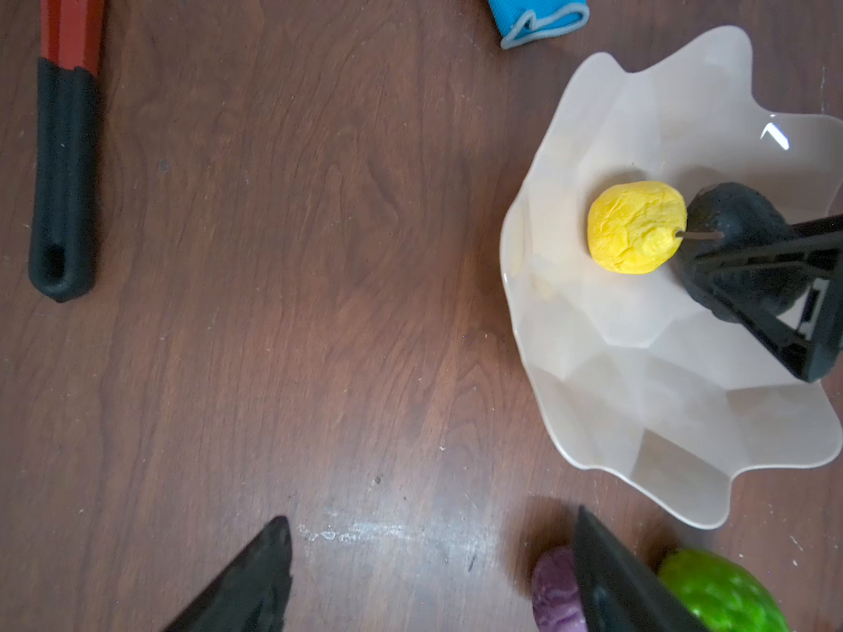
Query: What left-right shift would put the TCP in line with the yellow fruit? (Unit: millimeters) No need to be exact.
Result: Just about 130 mm to the right.
Query: Along the gripper's pointing direction, how far is the fingertip plane from the red-and-black tool handle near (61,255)? (Unit: millimeters) No need to be exact.
Result: That'd be 119 mm.
Query: how far left right up down to get on the red-and-black tool handle
(Unit: millimeters) No need to be exact.
Result: Move 189 mm to the left and 36 mm up.
Query: how far do the fingers have to go forward to get to the yellow fruit
(Unit: millimeters) No need to be exact.
Result: 165 mm in the pointing direction.
